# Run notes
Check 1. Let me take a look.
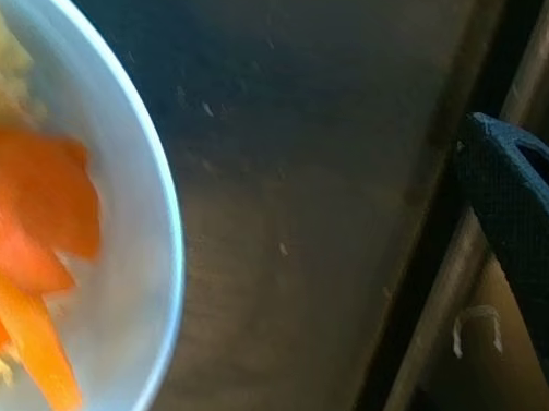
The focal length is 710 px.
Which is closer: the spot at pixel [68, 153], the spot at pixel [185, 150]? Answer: spot at pixel [68, 153]
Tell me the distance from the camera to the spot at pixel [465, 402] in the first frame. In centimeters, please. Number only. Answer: 19.3
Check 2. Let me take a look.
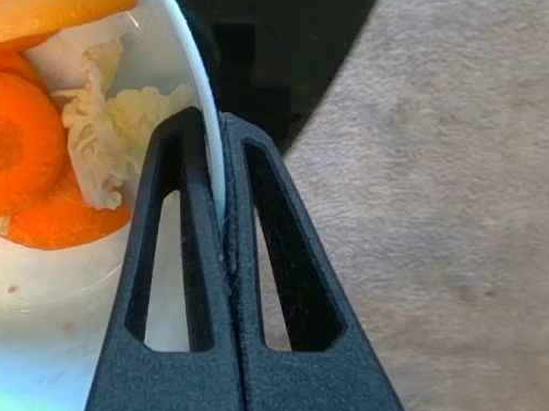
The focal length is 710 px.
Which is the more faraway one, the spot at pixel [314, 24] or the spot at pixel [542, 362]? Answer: spot at pixel [542, 362]
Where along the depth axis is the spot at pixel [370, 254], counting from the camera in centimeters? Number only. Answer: 80.2
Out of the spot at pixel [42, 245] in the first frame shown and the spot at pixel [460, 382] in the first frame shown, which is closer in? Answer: spot at pixel [42, 245] in the first frame shown
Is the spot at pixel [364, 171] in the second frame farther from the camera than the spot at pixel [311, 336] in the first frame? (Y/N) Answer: Y
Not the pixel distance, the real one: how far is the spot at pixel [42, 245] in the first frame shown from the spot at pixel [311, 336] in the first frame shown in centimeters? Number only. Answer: 7.9
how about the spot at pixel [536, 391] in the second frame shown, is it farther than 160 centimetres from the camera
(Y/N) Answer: N
